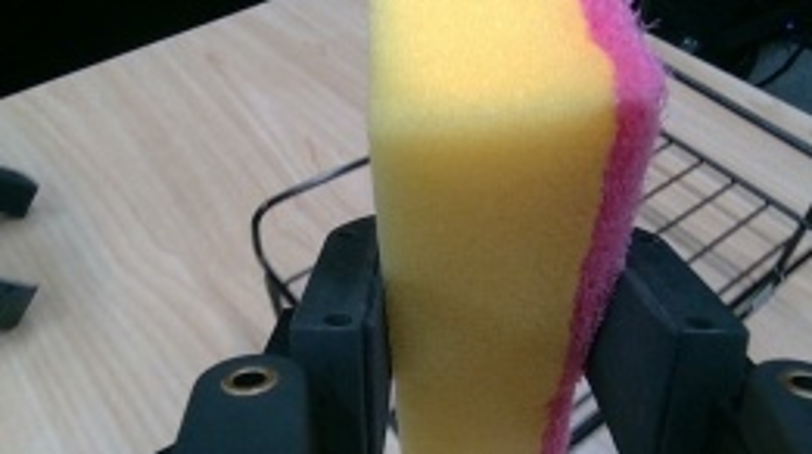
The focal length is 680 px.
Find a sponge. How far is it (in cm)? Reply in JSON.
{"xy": [514, 66], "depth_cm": 5.7}
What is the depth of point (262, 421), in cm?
6.3
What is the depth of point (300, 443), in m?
0.060
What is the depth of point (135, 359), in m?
0.281
